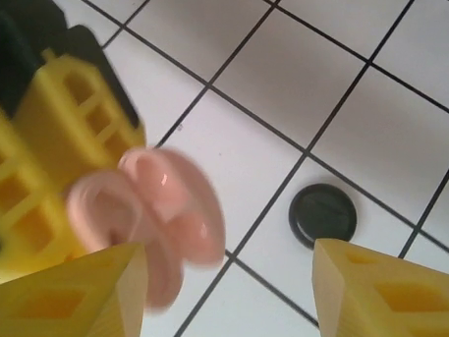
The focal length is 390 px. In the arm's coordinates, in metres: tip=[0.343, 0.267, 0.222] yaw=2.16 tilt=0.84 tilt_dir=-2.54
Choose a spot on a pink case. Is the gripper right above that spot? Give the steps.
Pink case: pixel (157, 207)
Going straight down, the gripper lands at: (232, 269)
Error right in the image ≈ -0.022 m
Error up in the image ≈ 0.017 m
Image right, in the arm's axes = (cos(yaw), sin(yaw)) = (cos(2.16), sin(2.16)) = (-0.556, 0.831)
Image up, in the arm's axes = (-sin(yaw), cos(yaw)) = (-0.831, -0.556)
Move = error right × image right + error up × image up = -0.022 × (-0.556, 0.831) + 0.017 × (-0.831, -0.556) = (-0.002, -0.028) m
Goal = tip + move = (0.343, 0.267) + (-0.002, -0.028) = (0.341, 0.239) m
Distance to move = √((-0.002)² + (-0.028)²) = 0.028 m
Lined up (within 0.02 m)? 0.028 ≥ 0.02, so no
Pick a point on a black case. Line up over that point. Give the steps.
Black case: pixel (321, 215)
Going straight down, the gripper lands at: (232, 269)
Error right in the image ≈ 0.065 m
Error up in the image ≈ 0.035 m
Image right, in the arm's axes = (cos(yaw), sin(yaw)) = (cos(2.16), sin(2.16)) = (-0.556, 0.831)
Image up, in the arm's axes = (-sin(yaw), cos(yaw)) = (-0.831, -0.556)
Move = error right × image right + error up × image up = 0.065 × (-0.556, 0.831) + 0.035 × (-0.831, -0.556) = (-0.065, 0.035) m
Goal = tip + move = (0.343, 0.267) + (-0.065, 0.035) = (0.278, 0.302) m
Distance to move = √((-0.065)² + 0.035²) = 0.074 m
Lined up before moving (within 0.02 m)? 0.074 ≥ 0.02, so no
